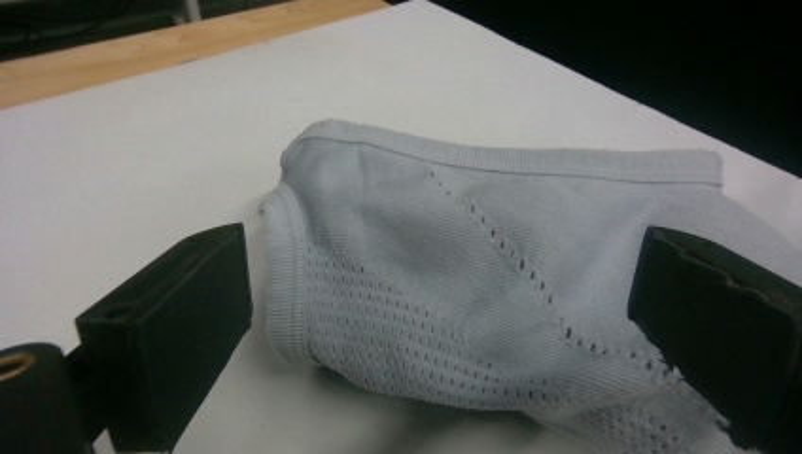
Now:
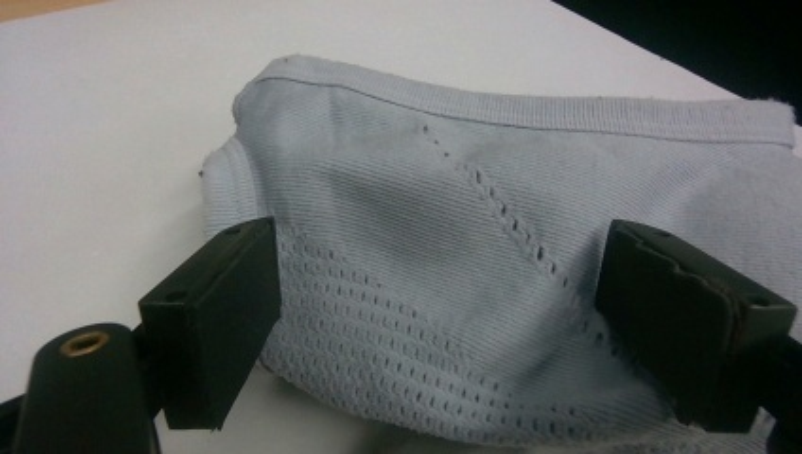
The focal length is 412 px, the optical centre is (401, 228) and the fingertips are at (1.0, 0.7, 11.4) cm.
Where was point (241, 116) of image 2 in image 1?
[288, 167]
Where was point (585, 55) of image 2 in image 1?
[569, 103]
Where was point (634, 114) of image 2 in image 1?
[591, 162]
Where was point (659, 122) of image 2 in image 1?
[611, 167]
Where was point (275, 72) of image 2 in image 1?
[314, 133]
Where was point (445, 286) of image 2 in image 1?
[450, 292]
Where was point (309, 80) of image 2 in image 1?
[341, 139]
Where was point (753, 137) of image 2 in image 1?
[685, 178]
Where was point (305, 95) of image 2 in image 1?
[339, 151]
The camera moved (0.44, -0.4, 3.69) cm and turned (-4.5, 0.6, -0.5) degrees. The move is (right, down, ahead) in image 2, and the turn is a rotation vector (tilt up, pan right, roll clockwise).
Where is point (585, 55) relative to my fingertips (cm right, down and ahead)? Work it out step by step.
In image 1: (569, 103)
Lens distortion: small
Corrected for the turn = (569, 103) rotated by (4.5, -0.6, 0.5) degrees = (570, 69)
Disparity in x = 570 - 585 = -15 px
Pixels from centre = 570 - 401 = 169 px
Depth = (focal length * move right - pixels from centre * move ahead) / disparity = (412 * 0.44 - 169 * 3.69) / (-15) = (181.28 - 623.61) / (-15) = -442.33 / (-15) = 29.5 cm
Right of the camera = (x - centre x) * depth / focal length = (585 - 401) * 29.5 / 412 = 13.2 cm
Down from the camera = (y - centre y) * depth / focal length = (55 - 228) * 29.5 / 412 = -12.4 cm
From the fingertips = (right, down, depth) - fingertips = (13.2, -12.4, 29.5) - (1.0, 0.7, 11.4) = (12.2, -13.1, 18.1) cm
Between the fingers? no
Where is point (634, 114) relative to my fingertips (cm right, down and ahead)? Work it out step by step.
In image 1: (591, 162)
Lens distortion: small
Corrected for the turn = (591, 162) rotated by (4.5, -0.6, 0.5) degrees = (589, 130)
Disparity in x = 589 - 634 = -45 px
Pixels from centre = 589 - 401 = 188 px
Depth = (focal length * move right - pixels from centre * move ahead) / disparity = (412 * 0.44 - 188 * 3.69) / (-45) = (181.28 - 693.72) / (-45) = -512.44 / (-45) = 11.4 cm
Right of the camera = (x - centre x) * depth / focal length = (634 - 401) * 11.4 / 412 = 6.4 cm
Down from the camera = (y - centre y) * depth / focal length = (114 - 228) * 11.4 / 412 = -3.2 cm
From the fingertips = (right, down, depth) - fingertips = (6.4, -3.2, 11.4) - (1.0, 0.7, 11.4) = (5.4, -3.9, 0.0) cm
Between the fingers? no
